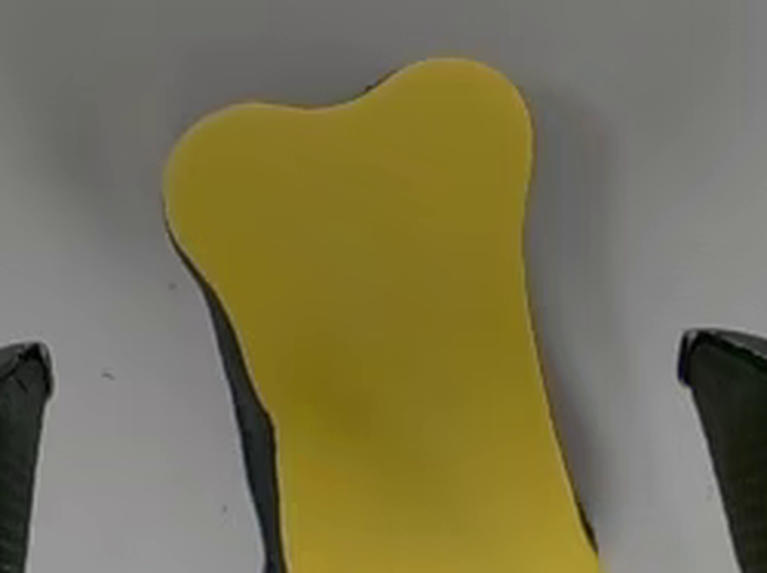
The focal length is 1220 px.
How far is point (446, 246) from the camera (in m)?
0.120
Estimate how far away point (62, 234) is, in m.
0.128
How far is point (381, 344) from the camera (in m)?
0.120
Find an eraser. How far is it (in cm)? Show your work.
Position in the image: (394, 406)
Opposite edges: (243, 451), (545, 381)
Span in the image = √((545 - 243)² + (451 - 381)²) = 310 px
Real span ≈ 3.2 cm
Depth = focal length · real span / span in the image = 1220 · 3.2 / 310 = 12.6 cm
